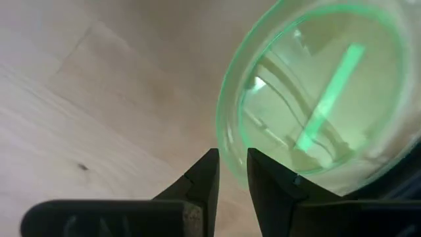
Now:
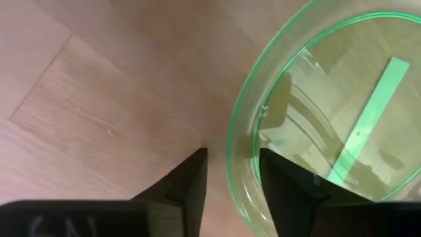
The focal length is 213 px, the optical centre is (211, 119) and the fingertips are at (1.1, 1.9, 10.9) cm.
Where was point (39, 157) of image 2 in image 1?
[69, 118]
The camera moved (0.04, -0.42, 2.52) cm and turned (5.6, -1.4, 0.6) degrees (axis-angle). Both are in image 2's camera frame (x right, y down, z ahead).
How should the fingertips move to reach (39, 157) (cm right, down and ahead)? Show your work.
Match in image 1: (69, 118)
Lens distortion: small
Corrected for the turn = (69, 118) rotated by (-5.6, 1.4, -0.6) degrees = (76, 140)
Parallax in x = 76 - 39 = 37 px
Pixels from centre = 76 - 211 = -135 px
Depth = (focal length × move right - pixels from centre × move ahead) / parallax = (213 × 0.04 - (-135) × 2.52) / 37 = (8.52 - (-340.2)) / 37 = 348.72 / 37 = 9.4 cm
Right of the camera = (x - centre x) × depth / focal length = (39 - 211) × 9.4 / 213 = -7.6 cm
Down from the camera = (y - centre y) × depth / focal length = (157 - 119) × 9.4 / 213 = 1.7 cm
From the fingertips = (right, down, depth) - fingertips = (-7.6, 1.7, 9.4) - (1.1, 1.9, 10.9) = (-8.7, -0.2, -1.5) cm
Would closing now pinch that exact spot? no
